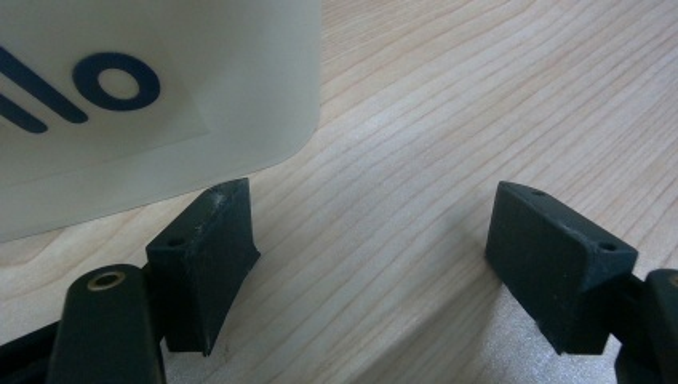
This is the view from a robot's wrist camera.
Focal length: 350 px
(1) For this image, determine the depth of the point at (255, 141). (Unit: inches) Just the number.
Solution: 4.0
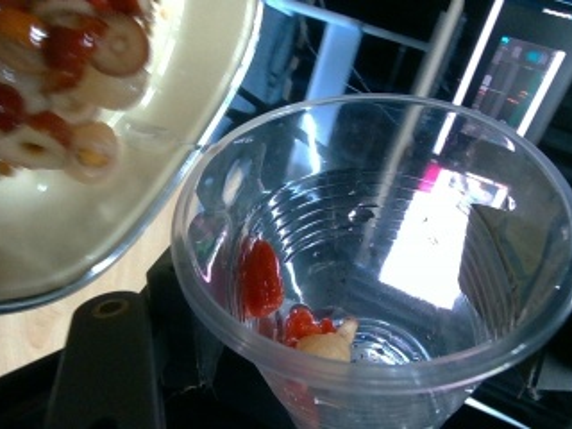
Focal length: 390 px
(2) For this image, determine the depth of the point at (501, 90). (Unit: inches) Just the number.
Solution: 55.8
